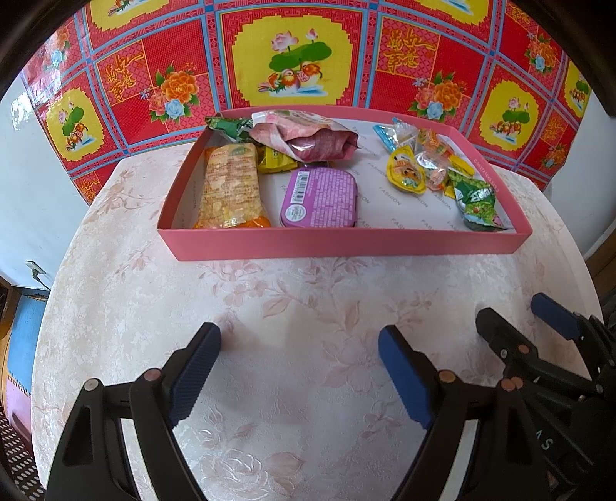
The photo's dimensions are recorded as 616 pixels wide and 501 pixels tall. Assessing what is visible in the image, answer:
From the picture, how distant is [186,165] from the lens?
0.152m

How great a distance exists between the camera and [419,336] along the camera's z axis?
0.118 meters

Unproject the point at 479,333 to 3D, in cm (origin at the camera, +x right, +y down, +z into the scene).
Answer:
(11.8, 4.6, 11.4)

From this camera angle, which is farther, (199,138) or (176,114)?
(176,114)

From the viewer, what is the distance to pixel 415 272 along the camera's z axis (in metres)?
0.139

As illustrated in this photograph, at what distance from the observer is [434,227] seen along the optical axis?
0.522 feet

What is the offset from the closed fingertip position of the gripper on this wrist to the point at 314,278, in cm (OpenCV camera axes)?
(1.0, -2.6, 0.7)

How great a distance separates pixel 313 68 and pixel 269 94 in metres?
0.054

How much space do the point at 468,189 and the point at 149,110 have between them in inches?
12.90

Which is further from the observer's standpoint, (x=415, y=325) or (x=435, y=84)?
(x=435, y=84)

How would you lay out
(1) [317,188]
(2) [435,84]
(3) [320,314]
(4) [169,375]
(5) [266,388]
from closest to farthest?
1. (4) [169,375]
2. (5) [266,388]
3. (3) [320,314]
4. (1) [317,188]
5. (2) [435,84]

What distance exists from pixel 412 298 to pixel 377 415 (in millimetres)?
71

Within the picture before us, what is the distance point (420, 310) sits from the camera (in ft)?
0.414

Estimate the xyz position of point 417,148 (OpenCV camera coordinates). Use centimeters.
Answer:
(11.3, -10.9, 18.5)

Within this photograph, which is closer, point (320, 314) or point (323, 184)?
point (320, 314)

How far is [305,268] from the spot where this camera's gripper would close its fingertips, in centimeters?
3.4

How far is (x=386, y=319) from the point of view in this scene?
12.4cm

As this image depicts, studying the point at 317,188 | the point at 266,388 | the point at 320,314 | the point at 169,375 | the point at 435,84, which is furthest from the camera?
the point at 435,84

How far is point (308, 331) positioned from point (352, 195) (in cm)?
8.9

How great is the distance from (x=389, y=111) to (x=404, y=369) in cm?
25.4

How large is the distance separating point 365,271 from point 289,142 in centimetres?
9.6

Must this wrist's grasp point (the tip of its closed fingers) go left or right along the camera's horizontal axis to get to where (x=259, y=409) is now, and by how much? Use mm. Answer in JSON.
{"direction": "left", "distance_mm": 19}

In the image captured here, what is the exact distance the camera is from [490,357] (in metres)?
0.106

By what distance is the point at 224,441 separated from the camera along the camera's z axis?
3.48 inches

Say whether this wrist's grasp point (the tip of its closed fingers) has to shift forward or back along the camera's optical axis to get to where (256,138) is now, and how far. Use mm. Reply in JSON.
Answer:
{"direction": "forward", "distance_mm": 33}

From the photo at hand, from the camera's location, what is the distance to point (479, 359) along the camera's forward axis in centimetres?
10.7

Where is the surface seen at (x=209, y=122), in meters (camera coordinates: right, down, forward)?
(-0.083, -0.131, 0.180)
